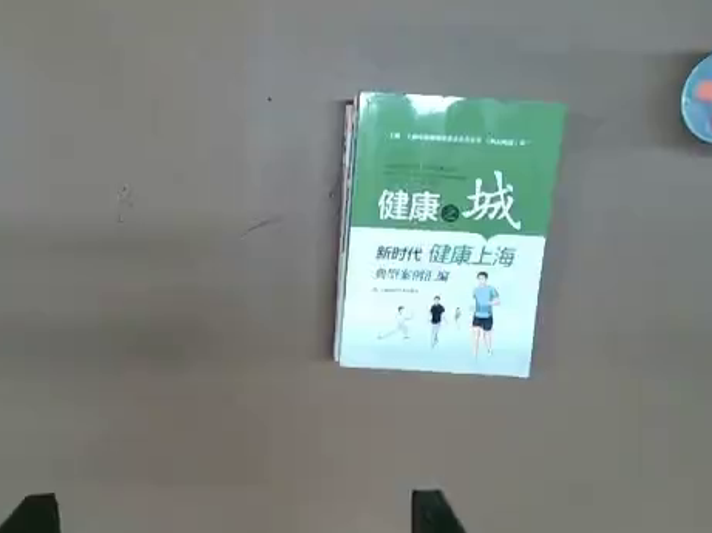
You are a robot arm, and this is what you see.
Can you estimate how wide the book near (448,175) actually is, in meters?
0.180 m.
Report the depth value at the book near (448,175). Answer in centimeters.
50.9 cm.
